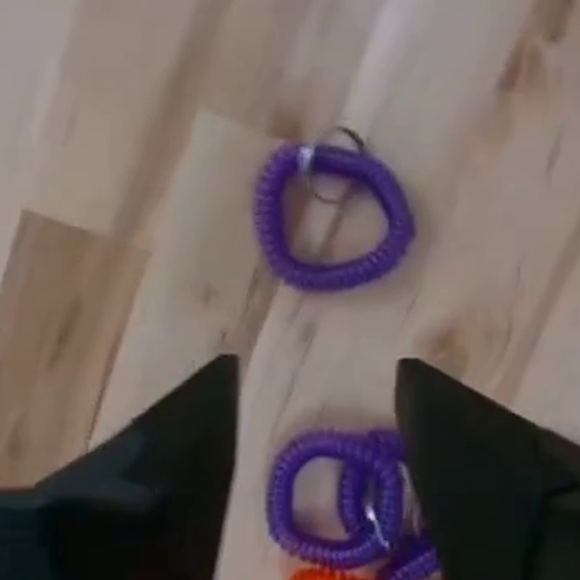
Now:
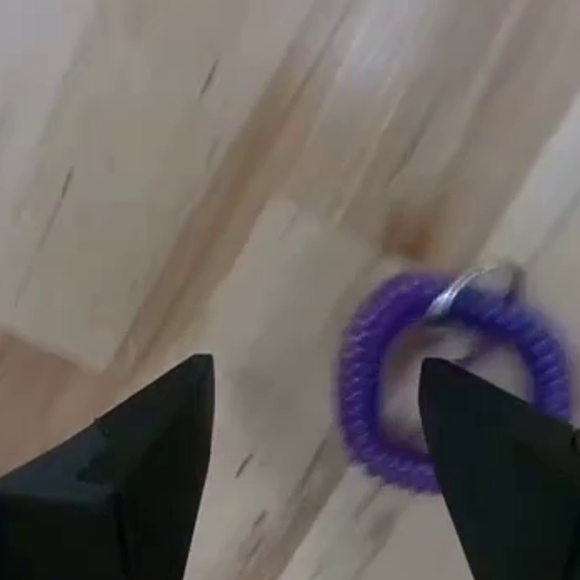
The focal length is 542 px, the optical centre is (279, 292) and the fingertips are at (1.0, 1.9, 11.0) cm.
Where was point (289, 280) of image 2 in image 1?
[217, 163]
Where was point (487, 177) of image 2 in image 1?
[332, 77]
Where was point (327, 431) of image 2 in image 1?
[259, 264]
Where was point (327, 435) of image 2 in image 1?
[259, 268]
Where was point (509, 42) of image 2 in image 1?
out of view
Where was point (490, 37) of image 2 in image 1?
out of view
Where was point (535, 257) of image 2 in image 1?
[373, 127]
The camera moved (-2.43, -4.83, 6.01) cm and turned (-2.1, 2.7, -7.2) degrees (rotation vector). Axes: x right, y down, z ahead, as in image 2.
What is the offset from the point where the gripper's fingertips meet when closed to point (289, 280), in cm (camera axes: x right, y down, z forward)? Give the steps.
Same point in image 1: (217, 163)
Lens distortion: small
Without the rotation = (217, 163) rotated by (2.1, -2.7, 7.2) degrees = (209, 133)
Parallax in y = 133 − 280 = -147 px
Pixels from centre = 133 − 292 = -159 px
Depth = (focal length × move down − pixels from centre × move ahead) ÷ parallax = (542 × (-4.83) − (-159) × 6.01) ÷ (-147) = (-2617.86 − (-955.59)) ÷ (-147) = -1662.27 ÷ (-147) = 11.3 cm
Right of the camera = (x − centre x) × depth ÷ focal length = (289 − 279) × 11.3 ÷ 542 = 0.2 cm
Down from the camera = (y − centre y) × depth ÷ focal length = (280 − 292) × 11.3 ÷ 542 = -0.3 cm
Offset = (right, down, depth) − fingertips = (0.2, -0.3, 11.3) − (1.0, 1.9, 11.0) = (-0.8, -2.2, 0.3) cm
Between the fingers? no
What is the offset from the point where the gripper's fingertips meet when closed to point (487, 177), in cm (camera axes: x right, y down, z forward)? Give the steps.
Same point in image 1: (332, 77)
Lens distortion: small
Without the rotation = (332, 77) rotated by (2.1, -2.7, 7.2) degrees = (335, 62)
Parallax in x = 335 − 487 = -152 px
Pixels from centre = 335 − 279 = 56 px
Depth = (focal length × move right − pixels from centre × move ahead) ÷ parallax = (542 × (-2.43) − 56 × 6.01) ÷ (-152) = (-1317.06 − 336.56) ÷ (-152) = -1653.62 ÷ (-152) = 10.9 cm
Right of the camera = (x − centre x) × depth ÷ focal length = (487 − 279) × 10.9 ÷ 542 = 4.2 cm
Down from the camera = (y − centre y) × depth ÷ focal length = (177 − 292) × 10.9 ÷ 542 = -2.3 cm
Offset = (right, down, depth) − fingertips = (4.2, -2.3, 10.9) − (1.0, 1.9, 11.0) = (3.2, -4.2, -0.1) cm
Between the fingers? no
